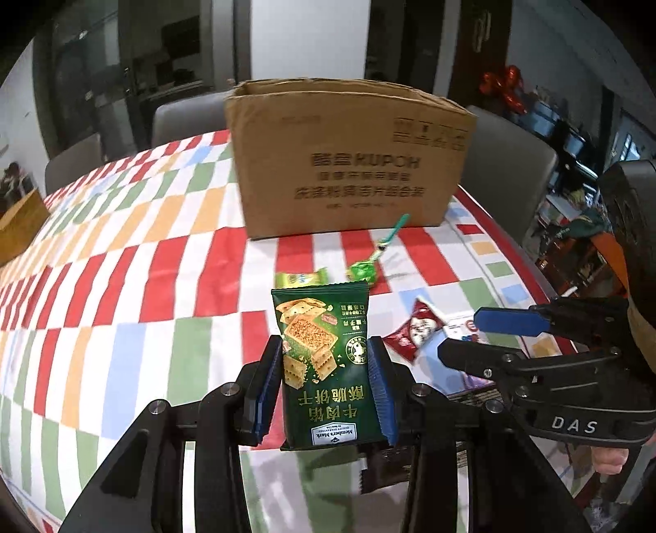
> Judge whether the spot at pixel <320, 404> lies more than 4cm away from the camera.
Yes
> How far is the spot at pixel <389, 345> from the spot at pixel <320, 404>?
~8.8cm
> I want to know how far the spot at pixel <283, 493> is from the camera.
~11.6cm
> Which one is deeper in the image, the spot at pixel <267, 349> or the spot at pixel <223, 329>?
The spot at pixel <223, 329>
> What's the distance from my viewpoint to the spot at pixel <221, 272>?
~23.2cm
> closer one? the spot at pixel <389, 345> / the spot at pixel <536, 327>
The spot at pixel <536, 327>
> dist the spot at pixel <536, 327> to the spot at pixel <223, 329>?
~23.6cm
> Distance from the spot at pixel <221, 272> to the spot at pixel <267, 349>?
~15.1cm
